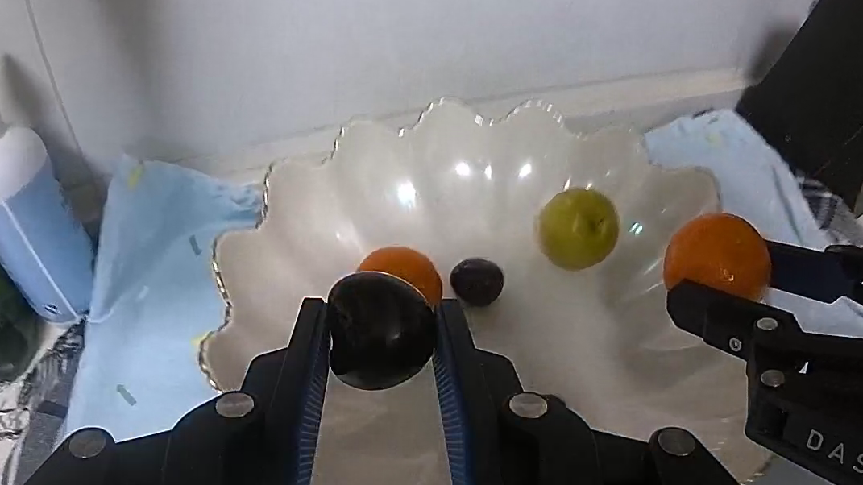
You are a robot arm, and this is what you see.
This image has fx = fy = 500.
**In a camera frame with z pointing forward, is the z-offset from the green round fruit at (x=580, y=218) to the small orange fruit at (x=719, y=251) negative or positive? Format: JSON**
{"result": "negative"}

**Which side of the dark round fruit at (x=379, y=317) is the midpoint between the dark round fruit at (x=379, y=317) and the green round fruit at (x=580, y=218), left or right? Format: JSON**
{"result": "right"}

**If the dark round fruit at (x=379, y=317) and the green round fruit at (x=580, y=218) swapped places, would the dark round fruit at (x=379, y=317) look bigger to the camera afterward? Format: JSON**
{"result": "no"}

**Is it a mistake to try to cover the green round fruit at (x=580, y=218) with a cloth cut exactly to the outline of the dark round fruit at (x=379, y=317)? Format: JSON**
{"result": "yes"}

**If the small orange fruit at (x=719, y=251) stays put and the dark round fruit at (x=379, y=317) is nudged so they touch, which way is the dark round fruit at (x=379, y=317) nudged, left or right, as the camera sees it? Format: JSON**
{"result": "right"}

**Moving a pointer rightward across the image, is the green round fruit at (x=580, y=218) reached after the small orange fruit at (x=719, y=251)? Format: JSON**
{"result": "no"}

